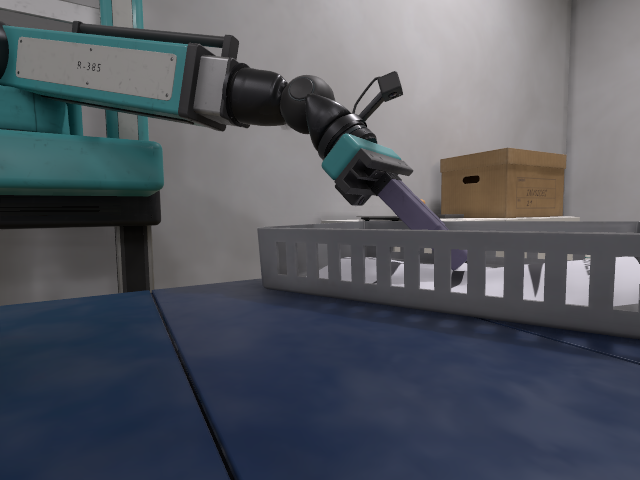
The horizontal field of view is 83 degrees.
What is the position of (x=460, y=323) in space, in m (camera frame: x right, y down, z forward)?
(0.099, 0.059, 0.255)

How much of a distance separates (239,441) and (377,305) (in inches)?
7.77

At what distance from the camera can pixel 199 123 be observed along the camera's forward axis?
1.697ft

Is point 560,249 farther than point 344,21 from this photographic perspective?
No

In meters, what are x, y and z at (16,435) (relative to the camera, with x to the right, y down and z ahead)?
(-0.110, 0.071, 0.131)

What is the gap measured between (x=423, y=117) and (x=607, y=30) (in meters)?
1.327

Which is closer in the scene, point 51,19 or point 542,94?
point 51,19

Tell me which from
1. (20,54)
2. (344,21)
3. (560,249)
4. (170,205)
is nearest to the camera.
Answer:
(560,249)

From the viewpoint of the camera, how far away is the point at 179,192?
1.141 metres

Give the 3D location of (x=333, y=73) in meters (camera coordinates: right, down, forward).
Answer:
(0.052, -0.639, 1.386)

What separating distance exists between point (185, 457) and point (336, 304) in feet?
0.667

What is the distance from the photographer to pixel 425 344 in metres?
0.216

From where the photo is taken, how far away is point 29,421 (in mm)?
140

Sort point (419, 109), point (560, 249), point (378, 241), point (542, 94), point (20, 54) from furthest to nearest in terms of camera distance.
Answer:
point (542, 94)
point (419, 109)
point (20, 54)
point (378, 241)
point (560, 249)

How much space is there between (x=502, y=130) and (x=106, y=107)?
1.896 meters

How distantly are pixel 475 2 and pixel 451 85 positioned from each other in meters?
0.443

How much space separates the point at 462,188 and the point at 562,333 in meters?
1.378

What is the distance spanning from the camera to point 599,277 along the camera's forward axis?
222 millimetres

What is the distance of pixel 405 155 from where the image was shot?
1.586 m

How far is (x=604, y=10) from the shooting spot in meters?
2.001

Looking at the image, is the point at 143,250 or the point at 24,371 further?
the point at 143,250

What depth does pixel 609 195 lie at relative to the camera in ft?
6.634

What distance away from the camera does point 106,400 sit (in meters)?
0.155
